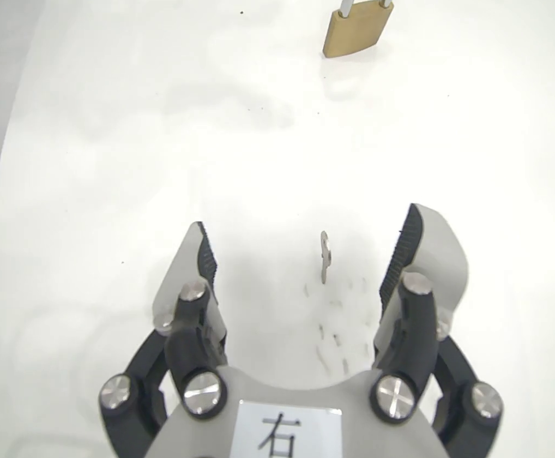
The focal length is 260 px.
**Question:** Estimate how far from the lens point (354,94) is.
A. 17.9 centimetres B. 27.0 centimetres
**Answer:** A

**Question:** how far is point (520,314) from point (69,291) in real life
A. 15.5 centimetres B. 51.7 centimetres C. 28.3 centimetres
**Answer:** C

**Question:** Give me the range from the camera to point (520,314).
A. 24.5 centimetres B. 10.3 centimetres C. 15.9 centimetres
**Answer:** C

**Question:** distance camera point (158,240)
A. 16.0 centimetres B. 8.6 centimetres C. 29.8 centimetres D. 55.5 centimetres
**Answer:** A

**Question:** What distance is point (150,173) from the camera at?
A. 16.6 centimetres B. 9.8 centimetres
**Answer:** A

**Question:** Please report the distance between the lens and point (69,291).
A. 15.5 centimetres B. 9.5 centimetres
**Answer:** A

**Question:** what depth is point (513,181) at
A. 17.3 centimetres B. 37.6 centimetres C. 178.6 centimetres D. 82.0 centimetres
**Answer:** A

